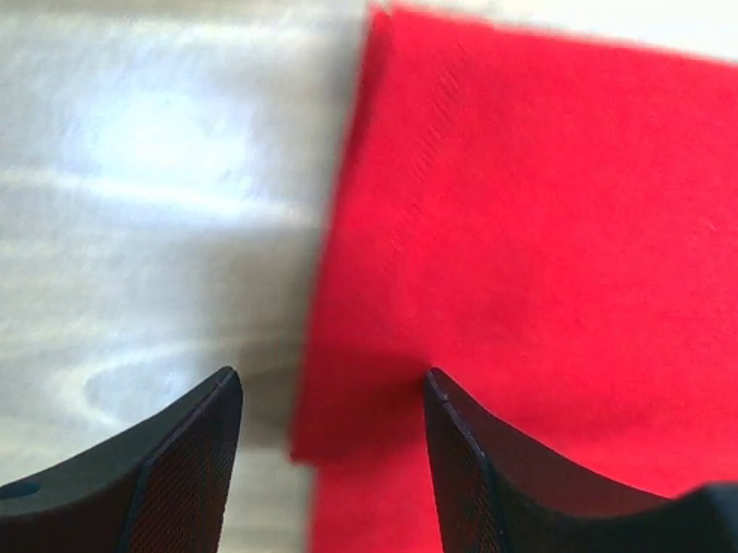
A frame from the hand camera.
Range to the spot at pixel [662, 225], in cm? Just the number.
15.2

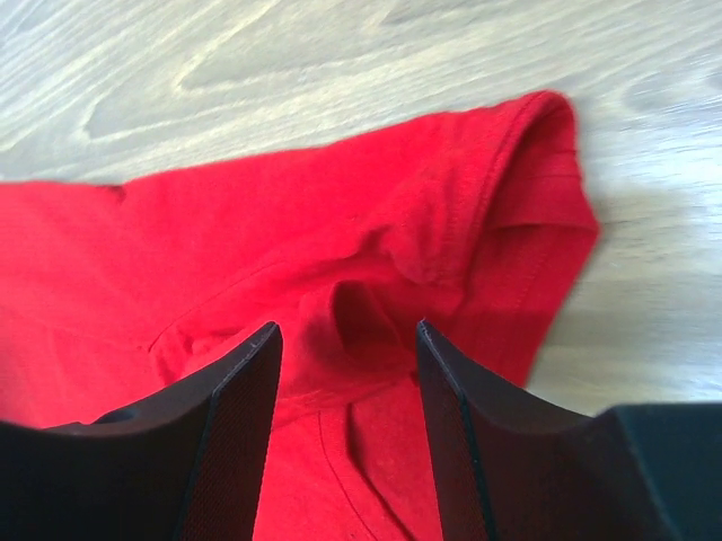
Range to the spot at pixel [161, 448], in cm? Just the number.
6.3

